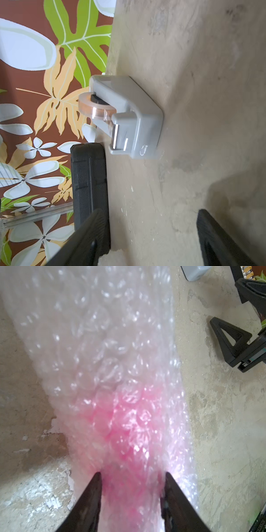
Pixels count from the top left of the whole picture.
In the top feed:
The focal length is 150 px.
Question: how much to move the arm left or right and up or down so it lines up with the grey tape dispenser near column 128, row 115
A) 1.9 centimetres left, 4.1 centimetres up
B) 1.9 centimetres left, 4.1 centimetres down
Answer: A

Question: What is the remaining forward travel for the fingers to reach the grey tape dispenser near column 128, row 115?
A) 3.1 centimetres
B) 6.2 centimetres
Answer: B

